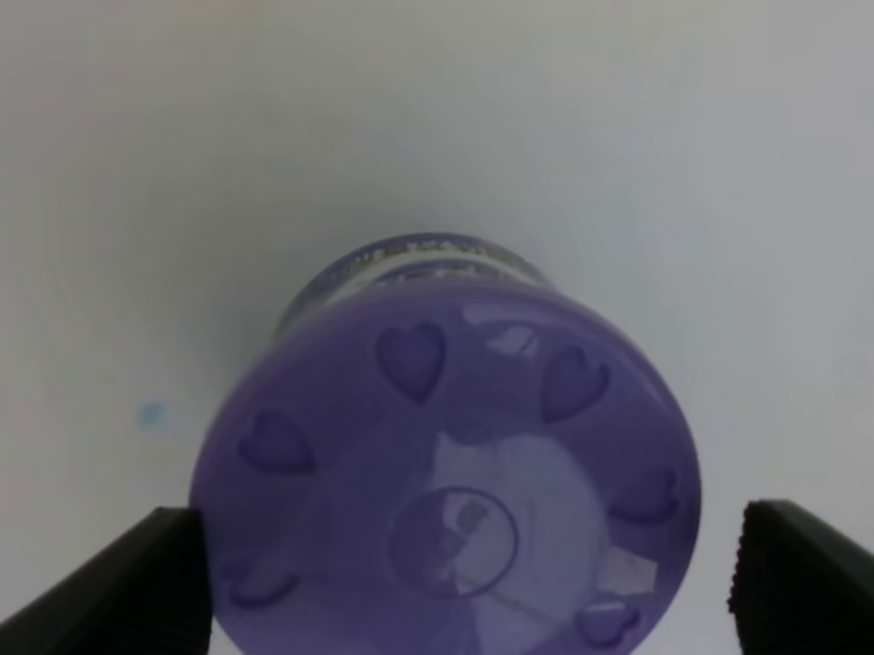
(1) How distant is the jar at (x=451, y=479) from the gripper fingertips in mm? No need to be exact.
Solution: 19
